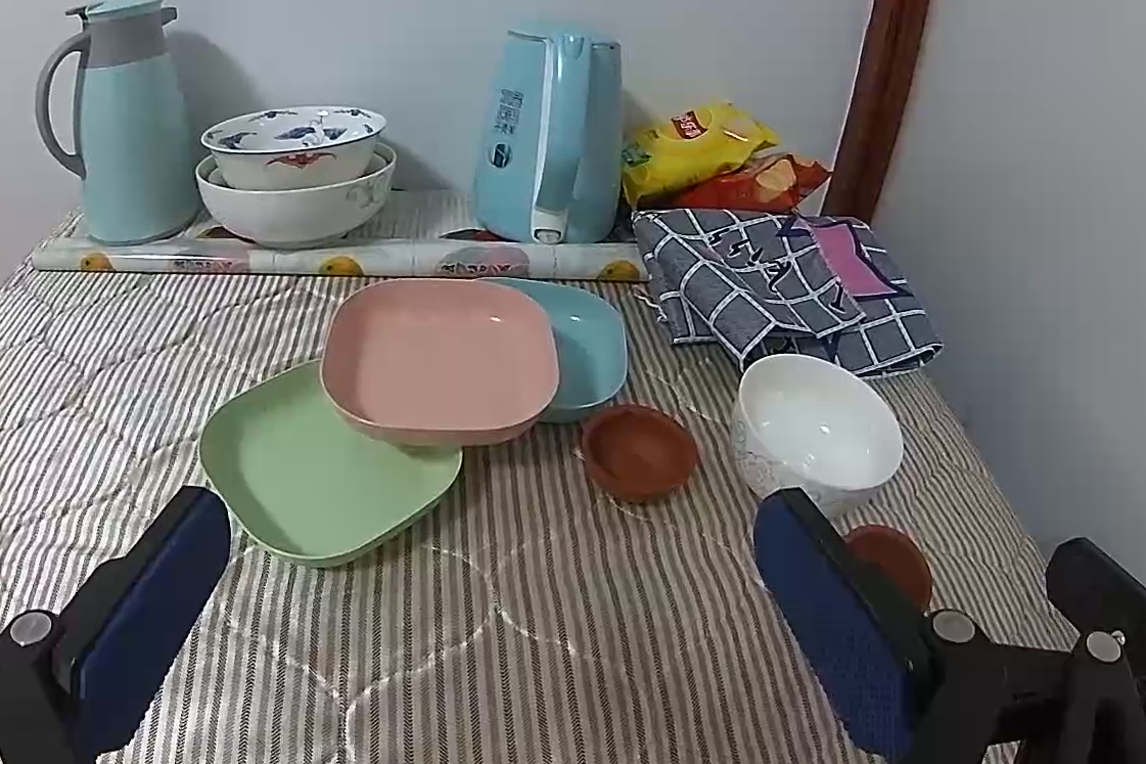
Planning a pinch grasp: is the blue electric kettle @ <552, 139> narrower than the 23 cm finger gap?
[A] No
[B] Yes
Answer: B
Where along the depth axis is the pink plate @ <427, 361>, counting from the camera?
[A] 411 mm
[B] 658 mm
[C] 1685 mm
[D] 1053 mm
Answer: A
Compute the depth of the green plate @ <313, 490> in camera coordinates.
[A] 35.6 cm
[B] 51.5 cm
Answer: A
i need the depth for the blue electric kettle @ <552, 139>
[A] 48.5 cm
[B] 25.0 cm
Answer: A
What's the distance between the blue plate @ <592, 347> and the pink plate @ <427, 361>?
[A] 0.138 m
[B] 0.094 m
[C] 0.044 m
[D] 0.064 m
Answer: A
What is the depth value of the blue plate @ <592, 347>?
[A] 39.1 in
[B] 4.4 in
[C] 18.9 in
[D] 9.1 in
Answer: C
